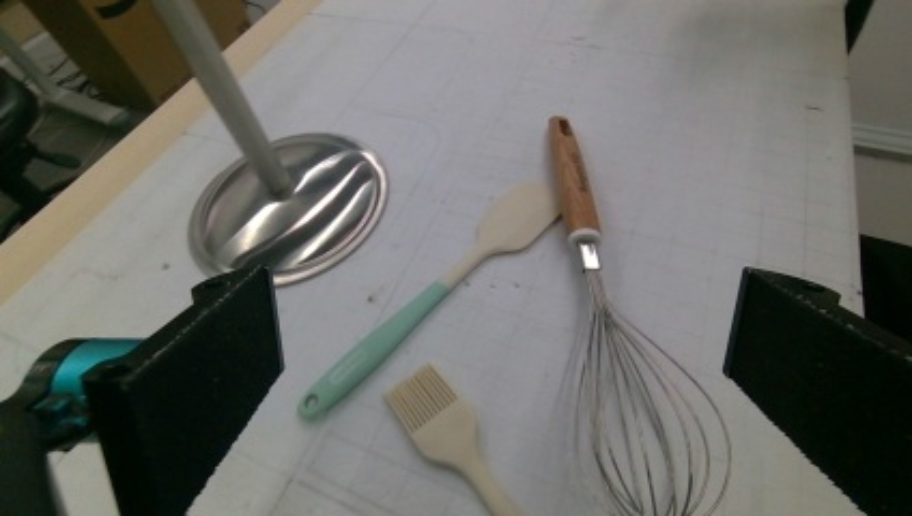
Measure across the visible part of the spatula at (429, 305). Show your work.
True size ≈ 20.0 cm
Endpoints: (321, 414), (548, 187)
Size in pixels = √((548 − 321)² + (414 − 187)²) = 321 px
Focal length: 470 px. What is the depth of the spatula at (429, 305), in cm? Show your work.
Depth = focal length × true size / size in pixels = 470 × 20.0 / 321 = 29.3 cm
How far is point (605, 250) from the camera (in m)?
0.287
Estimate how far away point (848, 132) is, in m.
0.320
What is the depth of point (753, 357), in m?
0.089
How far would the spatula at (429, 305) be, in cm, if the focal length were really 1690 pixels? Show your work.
Depth = focal length × true size / size in pixels = 1690 × 20.0 / 321 = 105.3 cm
